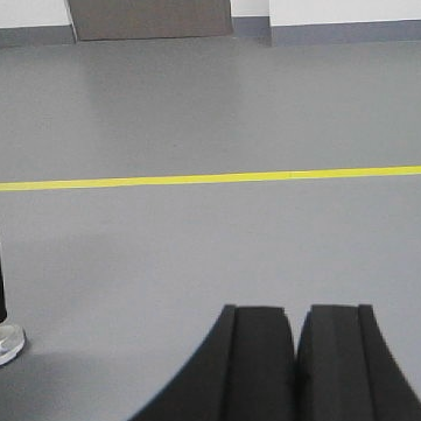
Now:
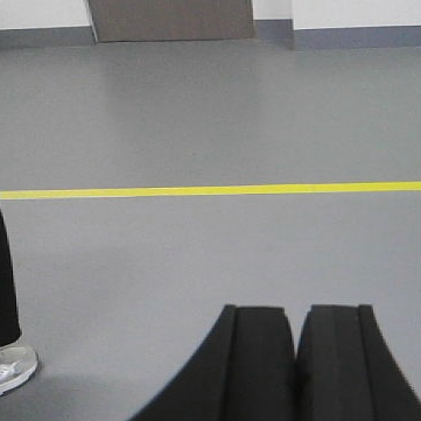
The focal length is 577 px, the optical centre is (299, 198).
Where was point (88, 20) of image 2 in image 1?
[68, 19]
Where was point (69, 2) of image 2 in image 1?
[50, 2]
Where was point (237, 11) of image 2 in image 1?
[215, 8]
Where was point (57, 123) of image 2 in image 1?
[39, 118]
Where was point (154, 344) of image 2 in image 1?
[137, 320]
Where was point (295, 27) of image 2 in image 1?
[272, 24]
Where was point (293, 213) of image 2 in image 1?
[270, 199]
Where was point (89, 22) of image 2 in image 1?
[69, 21]
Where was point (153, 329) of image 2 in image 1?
[136, 307]
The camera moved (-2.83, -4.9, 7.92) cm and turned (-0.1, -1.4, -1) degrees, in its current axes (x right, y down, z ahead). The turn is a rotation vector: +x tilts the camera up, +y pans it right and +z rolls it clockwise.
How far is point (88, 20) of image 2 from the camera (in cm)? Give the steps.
Same point in image 1: (68, 19)
Lens distortion: small
Without the rotation = (68, 19) rotated by (0.1, 1.4, 1) degrees = (87, 16)
Shift in y = 16 − 20 = -4 px, too small to triangulate
Depth by eye ≈ 326.6 cm
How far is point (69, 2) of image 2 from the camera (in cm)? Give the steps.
Same point in image 1: (50, 2)
Lens distortion: small
Without the rotation = (50, 2) rotated by (0.1, 1.4, 1) degrees = (70, -1)
Shift in y = -1 − 2 = -3 px, too small to triangulate
Depth by eye ≈ 322.0 cm
